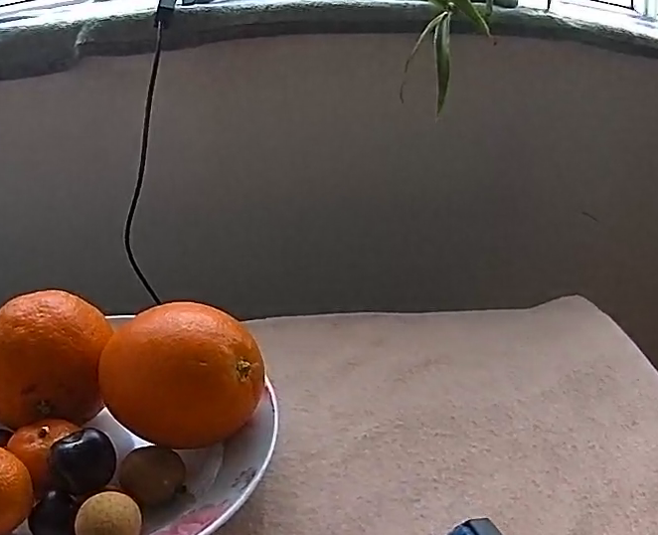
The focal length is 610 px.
The range from the camera to the point at (x=497, y=174) is 53.6 centimeters.
The camera sees the point at (x=315, y=255) at a depth of 52.9 centimeters.
The depth of the point at (x=468, y=203) exceeds that of the point at (x=50, y=446) by 30.9 centimeters.
